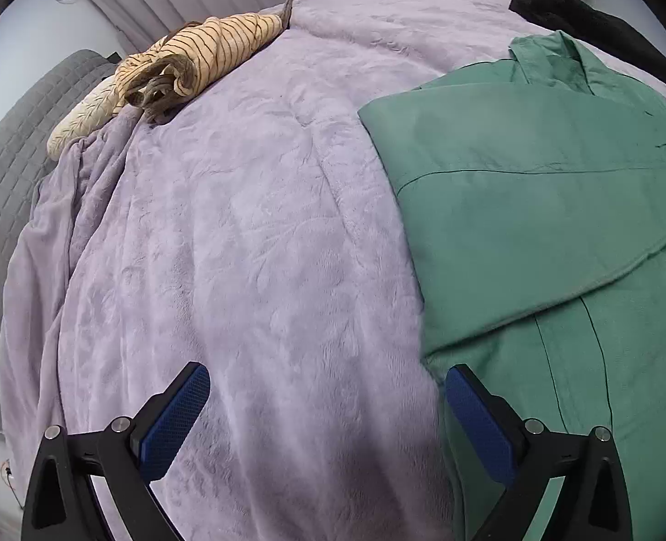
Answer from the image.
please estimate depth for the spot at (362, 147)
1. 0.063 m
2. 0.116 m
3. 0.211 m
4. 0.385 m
3. 0.211 m
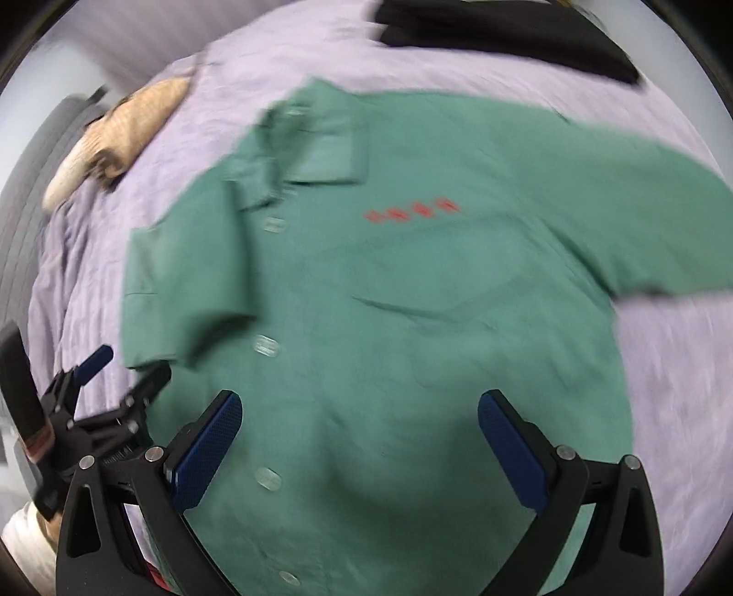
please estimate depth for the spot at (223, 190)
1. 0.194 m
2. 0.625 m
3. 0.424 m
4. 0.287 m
4. 0.287 m
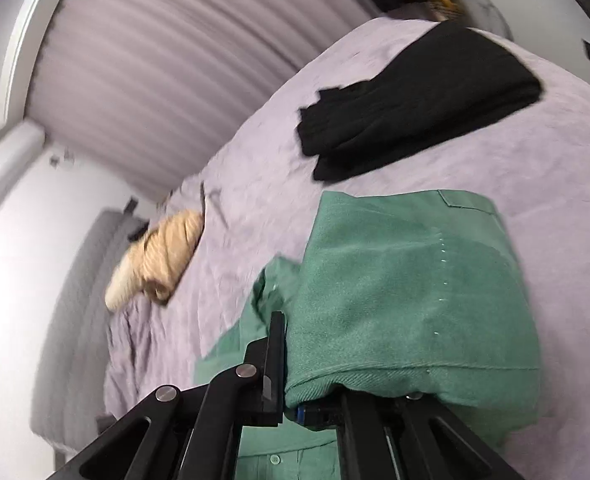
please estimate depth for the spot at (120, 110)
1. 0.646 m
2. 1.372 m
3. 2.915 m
2. 1.372 m
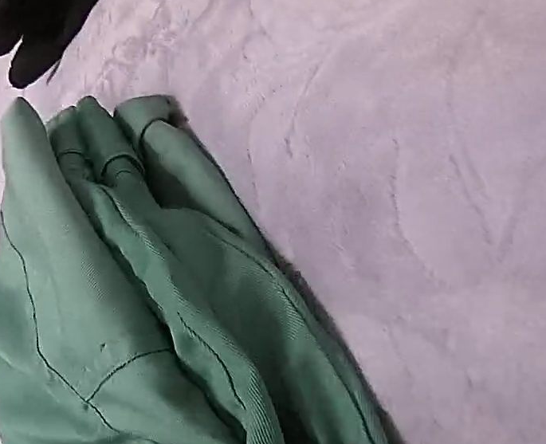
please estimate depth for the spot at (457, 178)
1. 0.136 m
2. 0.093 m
2. 0.093 m
